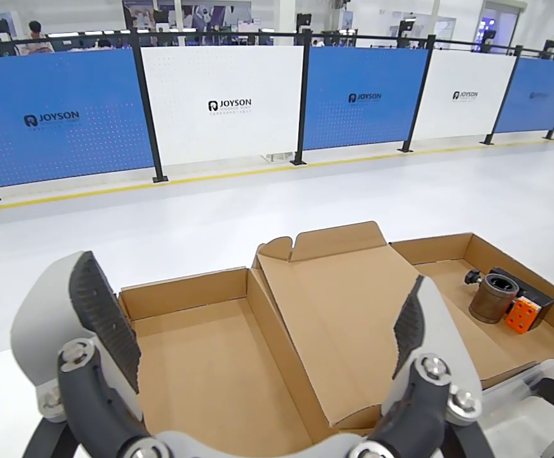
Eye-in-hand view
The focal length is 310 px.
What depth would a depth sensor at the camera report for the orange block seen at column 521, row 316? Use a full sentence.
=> The distance from the camera to the orange block seen at column 521, row 316 is 0.50 meters.
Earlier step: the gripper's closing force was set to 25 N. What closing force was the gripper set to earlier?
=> The gripper's closing force was set to 25 N.
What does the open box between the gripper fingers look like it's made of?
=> Brown cardboard
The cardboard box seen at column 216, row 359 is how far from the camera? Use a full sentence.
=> The distance between the camera and the cardboard box seen at column 216, row 359 comes out to 0.42 meters.
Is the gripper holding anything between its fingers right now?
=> No, nothing
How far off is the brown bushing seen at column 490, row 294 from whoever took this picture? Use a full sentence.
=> In camera coordinates, the brown bushing seen at column 490, row 294 has a depth of 0.50 meters.
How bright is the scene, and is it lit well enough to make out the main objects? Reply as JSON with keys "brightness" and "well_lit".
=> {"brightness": "bright", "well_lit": true}
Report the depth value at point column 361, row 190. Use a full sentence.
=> Point column 361, row 190 is at a depth of 2.70 meters.
